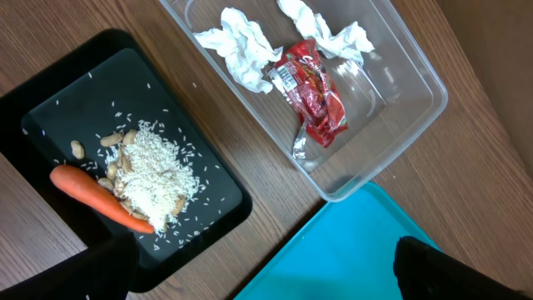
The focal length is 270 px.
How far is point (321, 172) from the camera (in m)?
0.388
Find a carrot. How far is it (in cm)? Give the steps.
Location: (72, 180)
Opposite edges: (54, 169), (151, 233)
Size in pixels = sqrt((151 - 54)**2 + (233 - 169)**2) = 116 px
Real size ~ 13.3 cm
Distance = focal length * real size / size in pixels = 270 * 13.3 / 116 = 31.0 cm
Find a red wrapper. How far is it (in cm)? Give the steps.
Location: (298, 75)
Opposite edges: (286, 50), (340, 131)
Size in pixels = sqrt((340 - 286)**2 + (131 - 50)**2) = 97 px
Real size ~ 12.4 cm
Distance = focal length * real size / size in pixels = 270 * 12.4 / 97 = 34.5 cm
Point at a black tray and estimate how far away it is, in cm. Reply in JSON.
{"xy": [102, 82], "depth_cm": 33.0}
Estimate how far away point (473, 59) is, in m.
0.409
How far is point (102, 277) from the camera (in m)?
0.075
